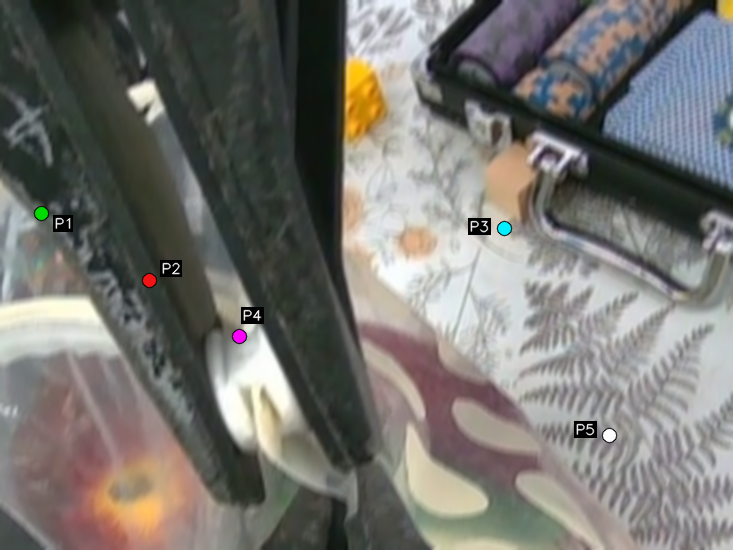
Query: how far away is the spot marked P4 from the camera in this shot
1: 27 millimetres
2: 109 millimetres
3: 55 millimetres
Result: 2
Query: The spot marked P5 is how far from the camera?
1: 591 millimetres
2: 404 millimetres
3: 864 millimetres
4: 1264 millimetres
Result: 2
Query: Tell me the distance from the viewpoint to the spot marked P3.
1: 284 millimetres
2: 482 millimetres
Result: 2
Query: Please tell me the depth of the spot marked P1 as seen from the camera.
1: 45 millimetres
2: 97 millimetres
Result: 2
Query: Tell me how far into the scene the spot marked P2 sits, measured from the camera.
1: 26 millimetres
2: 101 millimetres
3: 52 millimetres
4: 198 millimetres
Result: 2
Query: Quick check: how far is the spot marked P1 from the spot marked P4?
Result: 26 millimetres
